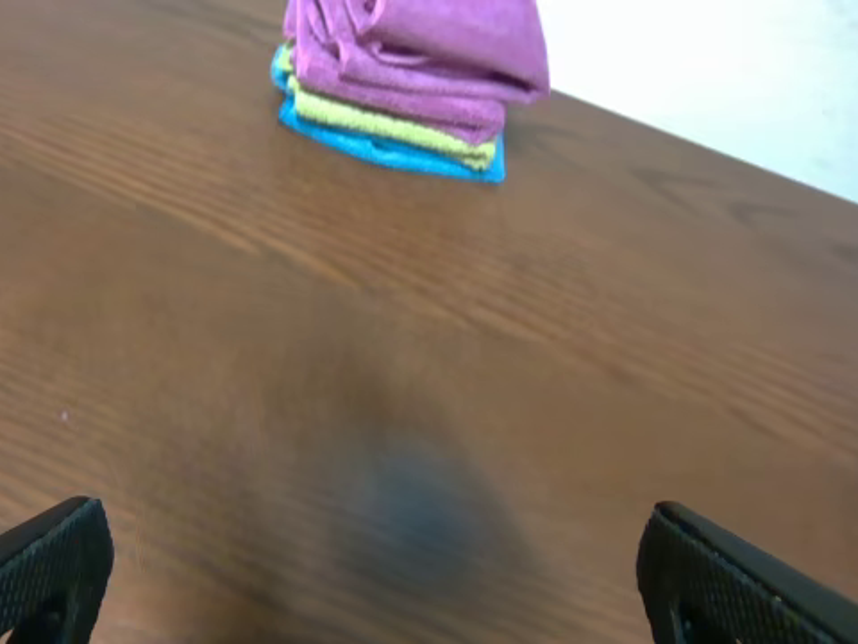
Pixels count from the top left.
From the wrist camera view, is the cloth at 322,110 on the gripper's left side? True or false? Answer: True
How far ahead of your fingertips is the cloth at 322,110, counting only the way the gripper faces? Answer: Approximately 0.35 m
